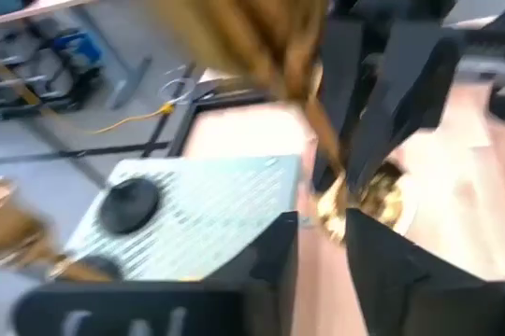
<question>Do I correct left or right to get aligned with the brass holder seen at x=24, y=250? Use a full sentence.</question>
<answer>The lateral correction needed for the brass holder seen at x=24, y=250 is to the left.</answer>
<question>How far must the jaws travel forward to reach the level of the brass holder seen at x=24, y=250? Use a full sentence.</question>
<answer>The along-axis distance from the fingertips to the brass holder seen at x=24, y=250 works out to 1.0 centimetres.</answer>
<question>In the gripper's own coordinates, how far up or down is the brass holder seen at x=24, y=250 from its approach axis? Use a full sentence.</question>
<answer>In the eye-in-hand camera, the up/down gap between the gripper's aim and the brass holder seen at x=24, y=250 is 1.9 centimetres down.</answer>
